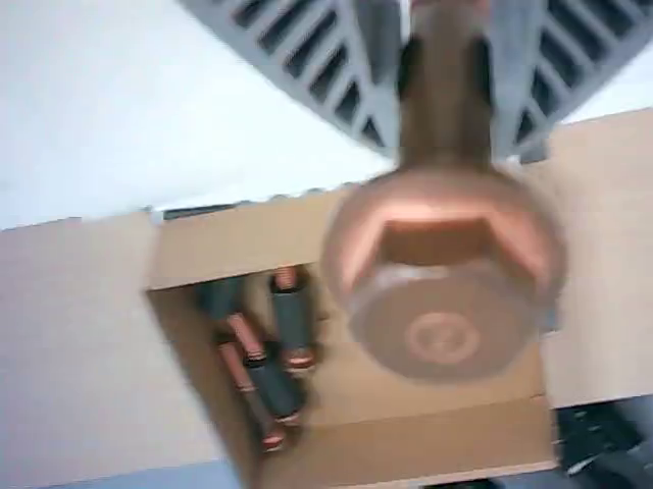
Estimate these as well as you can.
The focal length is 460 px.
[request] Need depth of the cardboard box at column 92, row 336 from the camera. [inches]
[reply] The camera is 13.7 in from the cardboard box at column 92, row 336.
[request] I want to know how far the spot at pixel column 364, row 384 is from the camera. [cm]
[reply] Estimated at 35.1 cm.
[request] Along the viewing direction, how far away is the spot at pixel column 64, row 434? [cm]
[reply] Roughly 33.9 cm from the viewpoint.
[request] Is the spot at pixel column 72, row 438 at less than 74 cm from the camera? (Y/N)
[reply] Y
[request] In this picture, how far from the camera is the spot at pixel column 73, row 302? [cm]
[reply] 35.5 cm or so.
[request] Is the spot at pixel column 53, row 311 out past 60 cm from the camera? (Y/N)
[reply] N
